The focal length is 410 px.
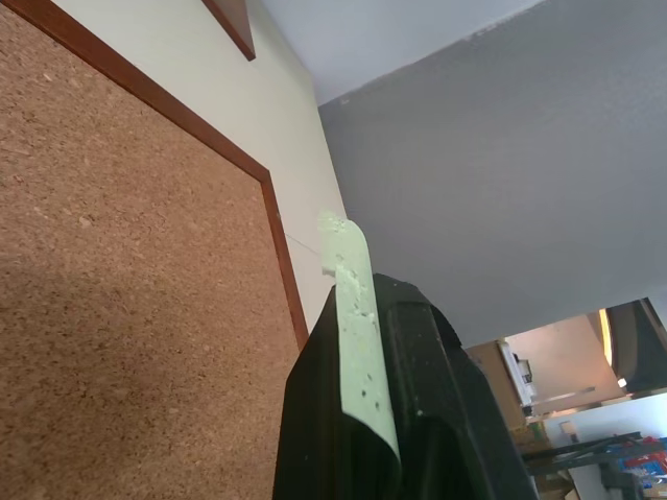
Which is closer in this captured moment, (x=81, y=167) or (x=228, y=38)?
(x=81, y=167)

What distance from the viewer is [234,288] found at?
8.92 inches

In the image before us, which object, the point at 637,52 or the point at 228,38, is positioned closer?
the point at 228,38

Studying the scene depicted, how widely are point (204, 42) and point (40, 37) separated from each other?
18.7 cm

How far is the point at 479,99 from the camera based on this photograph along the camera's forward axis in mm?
704

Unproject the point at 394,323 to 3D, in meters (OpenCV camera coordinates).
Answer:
(0.010, 0.012, 0.068)

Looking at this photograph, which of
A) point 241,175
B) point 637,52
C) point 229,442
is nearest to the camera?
point 229,442

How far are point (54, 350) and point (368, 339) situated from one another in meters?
0.103

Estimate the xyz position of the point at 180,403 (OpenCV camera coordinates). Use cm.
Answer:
(-5.9, 6.0, 15.8)

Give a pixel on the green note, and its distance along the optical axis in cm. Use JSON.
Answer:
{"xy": [354, 344], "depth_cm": 6.5}

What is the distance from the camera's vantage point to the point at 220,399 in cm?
18.2

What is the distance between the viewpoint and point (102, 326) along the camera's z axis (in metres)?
0.137

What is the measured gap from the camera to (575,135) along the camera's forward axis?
2.170 feet

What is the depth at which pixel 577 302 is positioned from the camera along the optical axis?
0.689 metres

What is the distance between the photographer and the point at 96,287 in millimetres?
140

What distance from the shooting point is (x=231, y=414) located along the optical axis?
0.607 ft

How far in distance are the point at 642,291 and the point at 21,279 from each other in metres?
0.812

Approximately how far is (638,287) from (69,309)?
0.792m
